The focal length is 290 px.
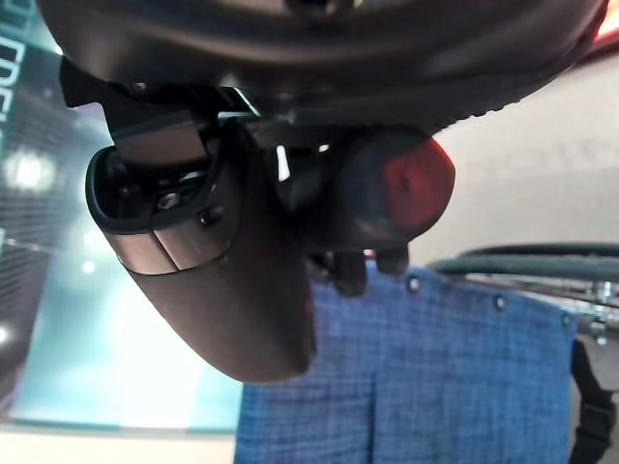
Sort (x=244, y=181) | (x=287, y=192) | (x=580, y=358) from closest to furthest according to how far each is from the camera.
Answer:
(x=244, y=181) < (x=287, y=192) < (x=580, y=358)

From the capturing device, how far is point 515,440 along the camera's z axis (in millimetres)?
315

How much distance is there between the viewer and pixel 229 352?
7.6 cm

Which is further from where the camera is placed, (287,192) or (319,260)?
(319,260)

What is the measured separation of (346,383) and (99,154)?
0.765 feet

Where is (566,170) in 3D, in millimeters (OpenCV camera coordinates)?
(596, -164, 672)

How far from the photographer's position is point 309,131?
69mm

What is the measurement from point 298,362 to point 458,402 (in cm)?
28.7

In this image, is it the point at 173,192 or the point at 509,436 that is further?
the point at 509,436

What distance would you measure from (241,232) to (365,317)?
0.230m

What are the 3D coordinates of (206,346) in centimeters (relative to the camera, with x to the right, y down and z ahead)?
(-2.6, 2.7, 7.4)

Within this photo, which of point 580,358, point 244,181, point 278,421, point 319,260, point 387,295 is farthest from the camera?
point 580,358

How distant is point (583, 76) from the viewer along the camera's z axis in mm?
660

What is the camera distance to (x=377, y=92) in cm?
5.1

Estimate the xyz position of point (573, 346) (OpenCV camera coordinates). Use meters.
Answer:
(0.366, 0.146, 0.401)

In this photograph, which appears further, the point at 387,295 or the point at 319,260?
the point at 387,295

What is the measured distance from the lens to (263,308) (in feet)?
0.234

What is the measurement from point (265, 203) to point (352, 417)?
22.6cm

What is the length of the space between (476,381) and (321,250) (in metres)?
0.317

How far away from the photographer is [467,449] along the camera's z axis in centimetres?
28.3

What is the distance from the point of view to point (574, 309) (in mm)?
416

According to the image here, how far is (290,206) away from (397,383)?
24.0cm

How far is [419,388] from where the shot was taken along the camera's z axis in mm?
273
